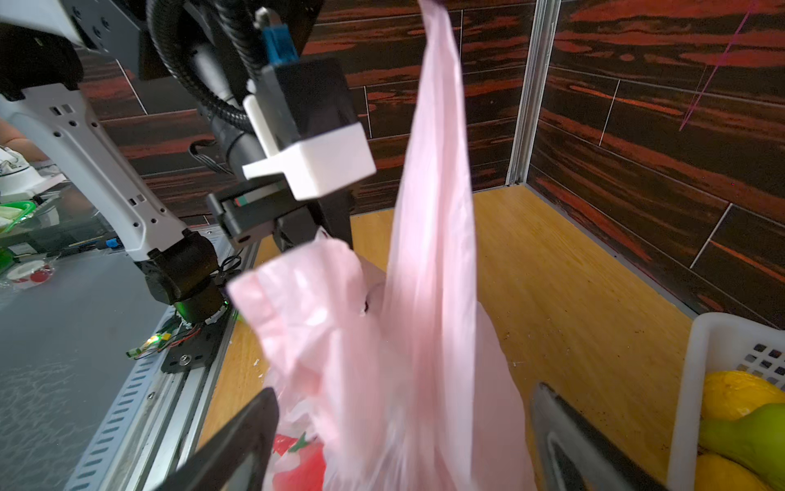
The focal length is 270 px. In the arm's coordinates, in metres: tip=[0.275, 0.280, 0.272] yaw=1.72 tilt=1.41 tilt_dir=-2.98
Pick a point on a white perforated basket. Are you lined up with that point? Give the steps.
White perforated basket: at (718, 346)
Spot straight below the gripper: below the image
Offset right in the image: about 0.330 m
Offset up in the image: about 0.124 m
Image right, in the arm's axes = (cos(yaw), sin(yaw)) = (cos(1.72), sin(1.72)) = (-0.149, 0.989)
Image up, in the arm's axes = (-sin(yaw), cos(yaw)) = (-0.989, -0.149)
Move = offset right * image right + offset up * image up = 0.330 * (-0.149, 0.989) + 0.124 * (-0.989, -0.149) = (-0.172, 0.308) m
Goal = tip + move = (0.275, 0.280) + (-0.172, 0.308) = (0.103, 0.588) m
Distance to move = sqrt((-0.172)^2 + 0.308^2) = 0.353 m
Lined up (within 0.02 m)? 0.353 >= 0.02, so no
